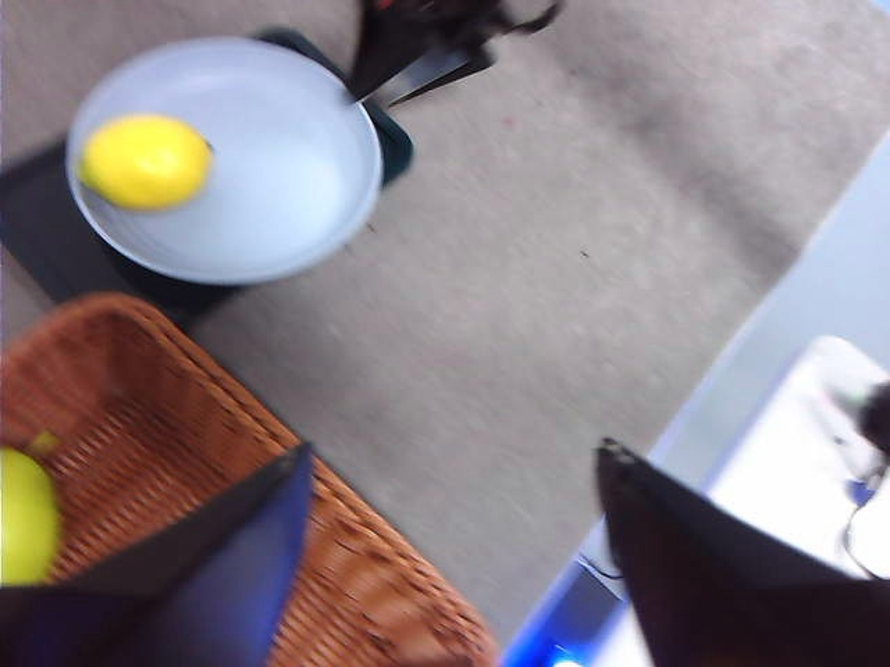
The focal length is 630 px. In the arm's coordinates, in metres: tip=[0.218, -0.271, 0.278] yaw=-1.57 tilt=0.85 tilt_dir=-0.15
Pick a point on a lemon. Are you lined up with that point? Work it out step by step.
Lemon: at (146, 160)
Where the gripper would land if lowered straight down: (380, 590)
Offset right in the picture ≈ -0.162 m
Offset up in the picture ≈ 0.241 m
Picture right, in the arm's axes = (cos(yaw), sin(yaw)) = (cos(-1.57), sin(-1.57)) = (0.001, -1.000)
Picture up, in the arm's axes = (-sin(yaw), cos(yaw)) = (1.000, 0.001)
Move = offset right × picture right + offset up × picture up = -0.162 × (0.001, -1.000) + 0.241 × (1.000, 0.001) = (0.241, 0.162) m
Goal = tip + move = (0.218, -0.271) + (0.241, 0.162) = (0.459, -0.109) m
Length of the move = √(0.241² + 0.162²) = 0.290 m
Lined up (within 0.02 m)? 0.290 ≥ 0.02, so no
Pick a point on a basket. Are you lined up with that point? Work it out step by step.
Basket: at (159, 430)
Where the gripper would land if lowered straight down: (380, 590)
Offset right in the picture ≈ -0.135 m
Offset up in the picture ≈ 0.084 m
Picture right, in the arm's axes = (cos(yaw), sin(yaw)) = (cos(-1.57), sin(-1.57)) = (0.001, -1.000)
Picture up, in the arm's axes = (-sin(yaw), cos(yaw)) = (1.000, 0.001)
Move = offset right × picture right + offset up × picture up = -0.135 × (0.001, -1.000) + 0.084 × (1.000, 0.001) = (0.084, 0.135) m
Goal = tip + move = (0.218, -0.271) + (0.084, 0.135) = (0.302, -0.136) m
Length of the move = √(0.084² + 0.135²) = 0.159 m
Lined up (within 0.02 m)? 0.159 ≥ 0.02, so no
